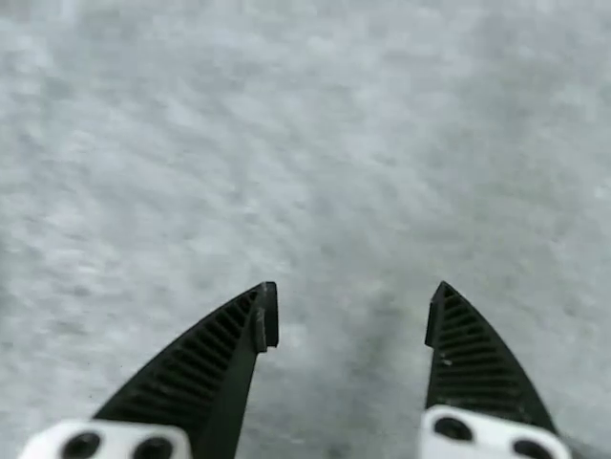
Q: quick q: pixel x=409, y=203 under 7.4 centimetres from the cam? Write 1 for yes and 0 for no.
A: 0
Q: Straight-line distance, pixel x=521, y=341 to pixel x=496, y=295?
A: Approximately 2.5 centimetres
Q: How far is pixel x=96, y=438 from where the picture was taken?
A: Approximately 7.3 centimetres
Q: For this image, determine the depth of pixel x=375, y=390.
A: Approximately 17.1 centimetres
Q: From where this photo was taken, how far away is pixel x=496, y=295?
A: Approximately 16.7 centimetres
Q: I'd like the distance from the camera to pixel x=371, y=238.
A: Approximately 15.3 centimetres
